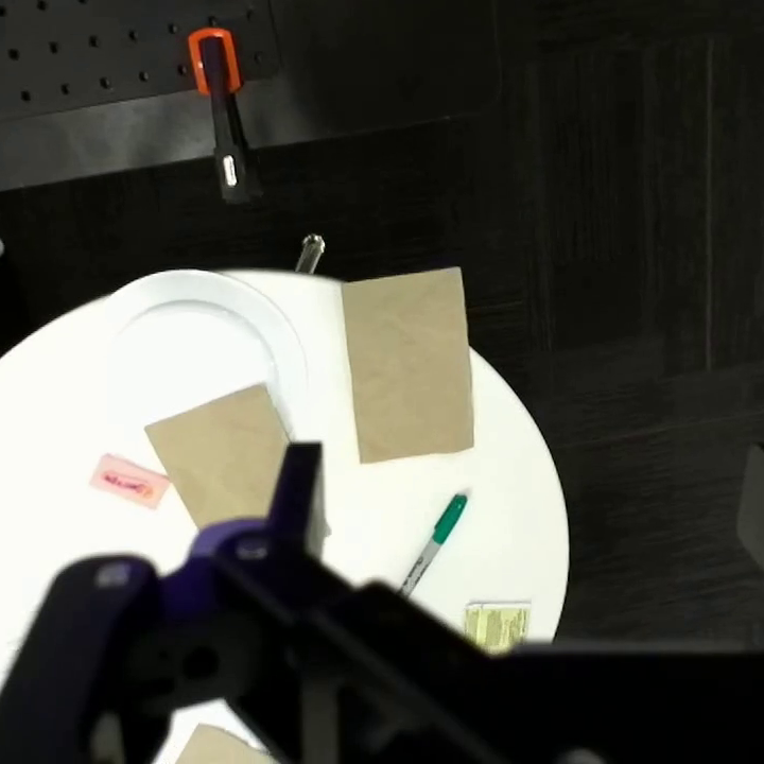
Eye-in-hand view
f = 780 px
Is the width of the brown paper at <404, 309> greater than 6.9 centimetres? Reply YES or NO.
Answer:
YES
If the green pen at <451, 513> marks the destination, how far should the brown paper at <404, 309> travel left/right, up/down and forward/back as the camera sees it? (Unit: cm) Count left and down and forward as positive.
Answer:
[-4.5, 18.2, 6.7]
